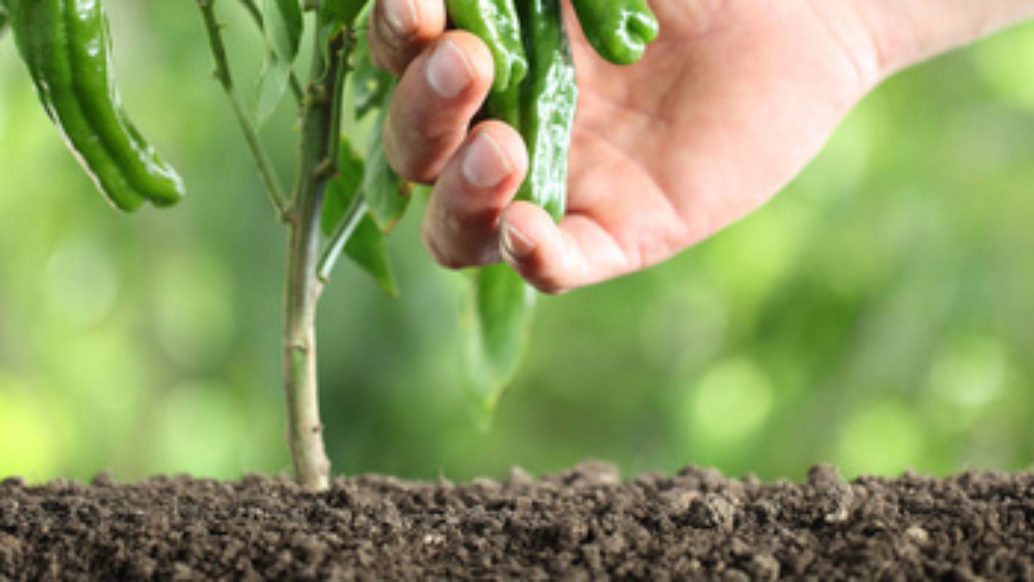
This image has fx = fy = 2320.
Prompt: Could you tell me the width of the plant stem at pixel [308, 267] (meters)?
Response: 0.009 m

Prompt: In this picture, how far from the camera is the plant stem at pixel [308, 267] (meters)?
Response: 0.672 m

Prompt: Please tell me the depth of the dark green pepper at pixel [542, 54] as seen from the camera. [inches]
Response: 26.7 in

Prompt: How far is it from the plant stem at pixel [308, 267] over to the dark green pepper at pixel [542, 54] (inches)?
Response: 3.6 in

